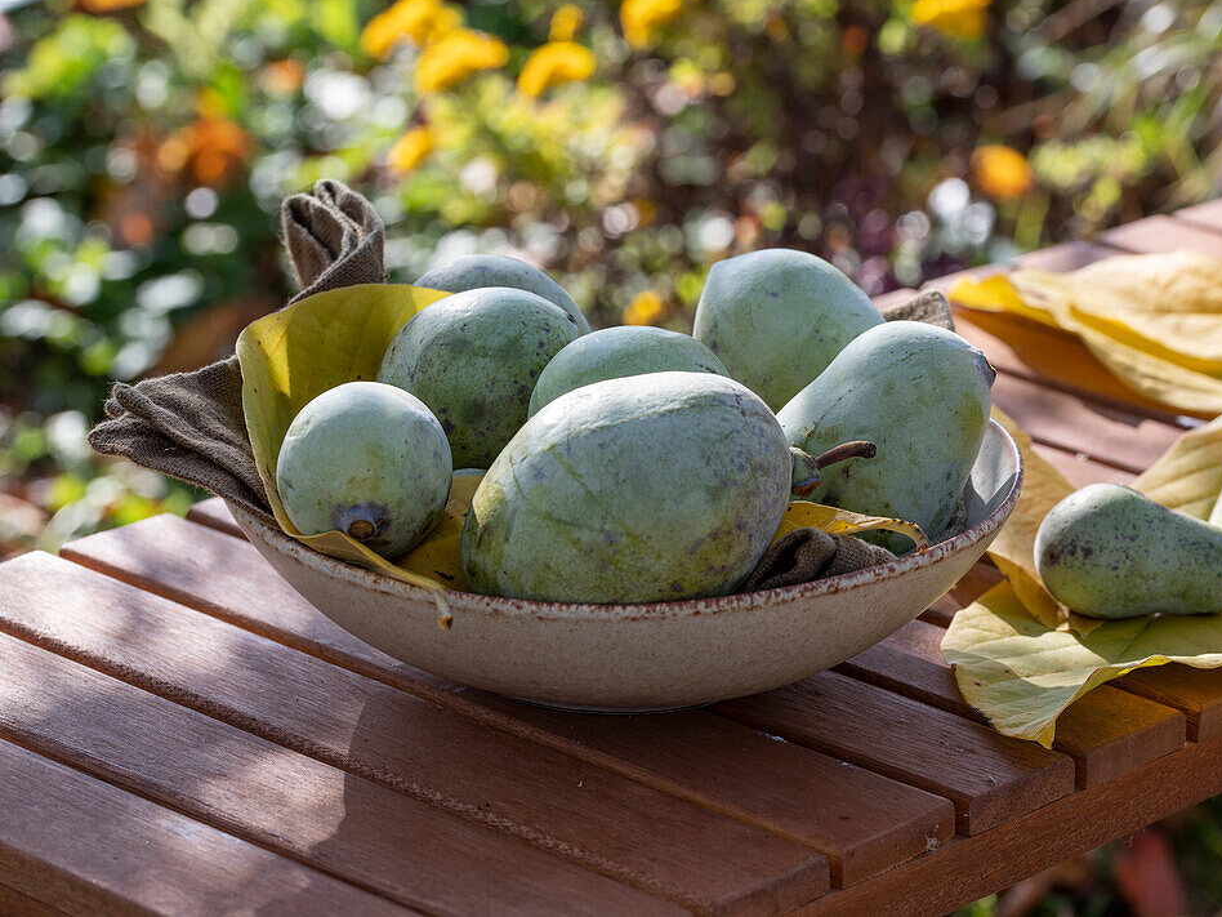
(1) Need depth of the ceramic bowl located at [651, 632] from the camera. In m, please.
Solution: about 0.785 m
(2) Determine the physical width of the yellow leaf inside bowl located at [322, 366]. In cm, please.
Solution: about 9.7 cm
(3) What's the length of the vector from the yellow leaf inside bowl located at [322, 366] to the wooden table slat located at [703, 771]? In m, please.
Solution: about 0.234 m
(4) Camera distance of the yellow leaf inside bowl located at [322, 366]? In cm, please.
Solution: about 93.2 cm
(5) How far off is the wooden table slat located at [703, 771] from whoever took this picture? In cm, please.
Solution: about 84.7 cm
